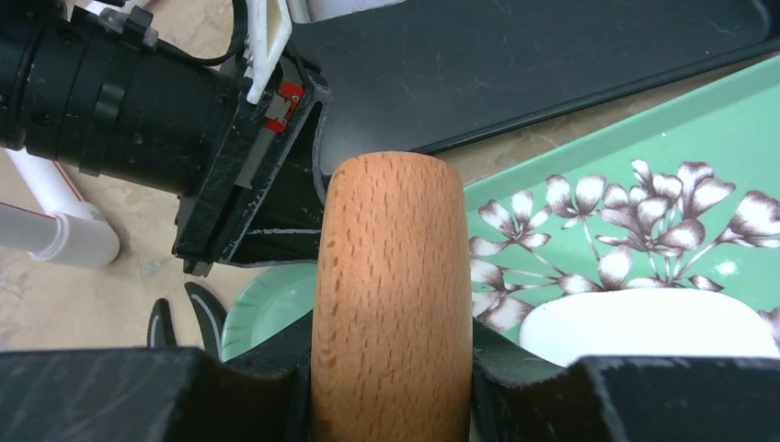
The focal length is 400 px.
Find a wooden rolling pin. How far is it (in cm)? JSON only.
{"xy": [391, 333], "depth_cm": 7.5}
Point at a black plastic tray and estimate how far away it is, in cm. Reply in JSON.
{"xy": [448, 71], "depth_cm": 28.4}
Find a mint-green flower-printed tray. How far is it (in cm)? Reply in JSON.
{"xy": [640, 207], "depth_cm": 22.9}
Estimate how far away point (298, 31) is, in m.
0.324
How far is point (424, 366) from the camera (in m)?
0.074
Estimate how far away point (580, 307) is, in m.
0.219
